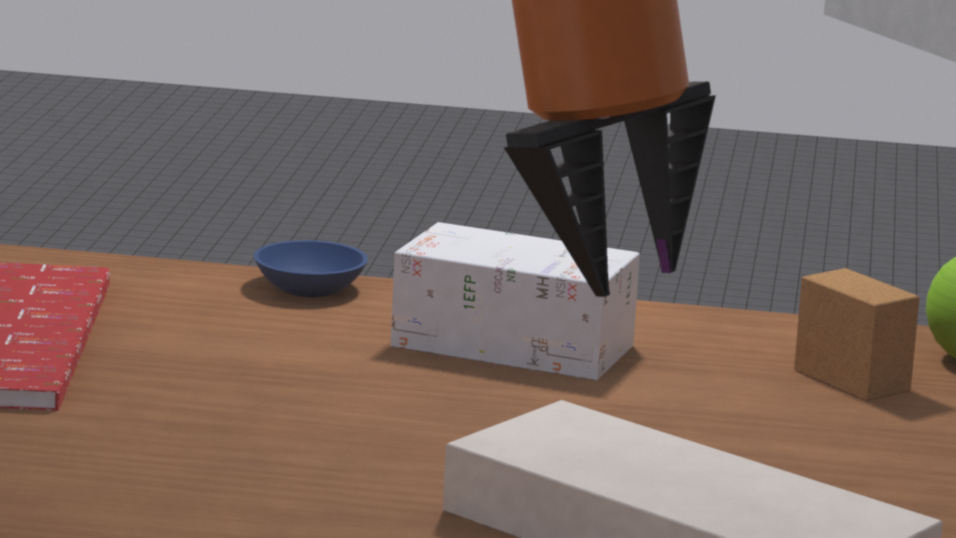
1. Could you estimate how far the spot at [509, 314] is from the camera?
roughly 1.87 m
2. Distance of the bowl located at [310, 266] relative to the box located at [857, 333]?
roughly 0.40 m
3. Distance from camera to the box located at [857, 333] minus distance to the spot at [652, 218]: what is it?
roughly 0.56 m
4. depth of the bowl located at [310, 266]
roughly 2.03 m
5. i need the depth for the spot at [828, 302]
roughly 1.86 m
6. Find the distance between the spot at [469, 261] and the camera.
roughly 1.87 m
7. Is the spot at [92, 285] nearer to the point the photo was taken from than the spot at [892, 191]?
yep
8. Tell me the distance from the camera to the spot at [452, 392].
roughly 1.83 m
